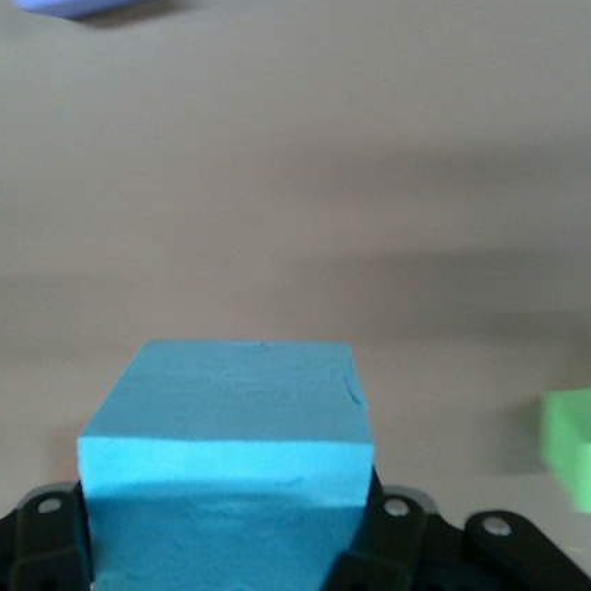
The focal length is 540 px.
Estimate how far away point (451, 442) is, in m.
0.435
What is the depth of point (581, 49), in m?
0.326
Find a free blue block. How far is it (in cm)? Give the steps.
Position in the image: (225, 455)
Edge pixels: (79, 465), (371, 465)
Span in the image = 371 - 79 = 292 px
Actual span ≈ 6.3 cm
Distance from the camera = focal length × actual span / span in the image = 540 × 6.3 / 292 = 11.7 cm
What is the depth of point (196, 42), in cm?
33.8
